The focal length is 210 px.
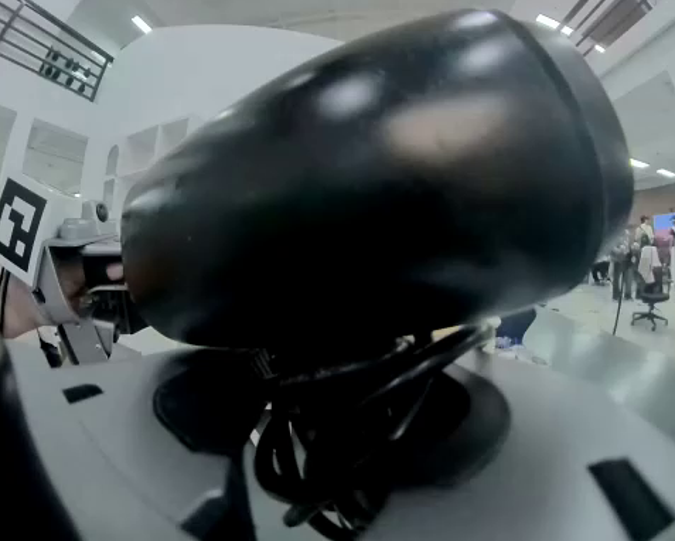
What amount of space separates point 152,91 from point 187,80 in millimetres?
443

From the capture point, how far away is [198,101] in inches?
43.21

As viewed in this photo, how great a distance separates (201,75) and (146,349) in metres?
1.92

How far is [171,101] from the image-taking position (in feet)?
3.61

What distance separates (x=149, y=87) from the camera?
1071 mm

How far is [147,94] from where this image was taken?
1086 mm

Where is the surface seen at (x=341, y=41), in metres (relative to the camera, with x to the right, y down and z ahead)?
(0.055, -1.555, 0.969)

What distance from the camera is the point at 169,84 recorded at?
1067 mm

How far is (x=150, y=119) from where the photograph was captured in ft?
3.70

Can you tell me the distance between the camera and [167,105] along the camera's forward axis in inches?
43.58

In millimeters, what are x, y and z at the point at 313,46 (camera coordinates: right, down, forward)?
(-149, -1532, 981)

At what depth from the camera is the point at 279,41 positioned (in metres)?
0.98

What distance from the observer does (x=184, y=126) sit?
36.07 inches

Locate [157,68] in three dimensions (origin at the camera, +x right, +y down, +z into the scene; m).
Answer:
(-1.670, -1.772, 1.030)
